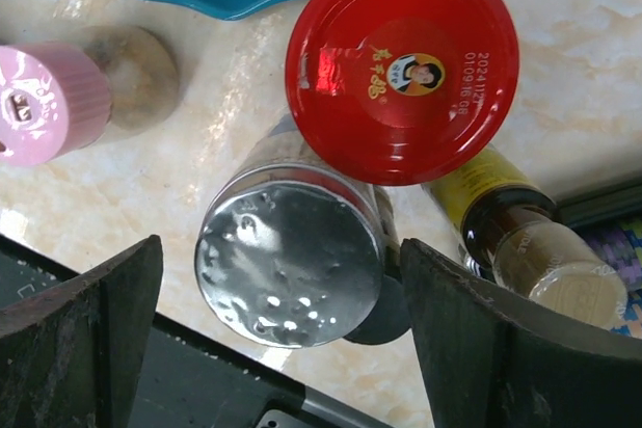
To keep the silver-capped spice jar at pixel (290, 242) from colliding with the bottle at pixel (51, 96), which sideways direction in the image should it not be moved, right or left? left
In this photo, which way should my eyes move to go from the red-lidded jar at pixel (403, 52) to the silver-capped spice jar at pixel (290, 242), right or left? left
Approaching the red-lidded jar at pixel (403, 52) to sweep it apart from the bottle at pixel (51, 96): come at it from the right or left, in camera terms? left
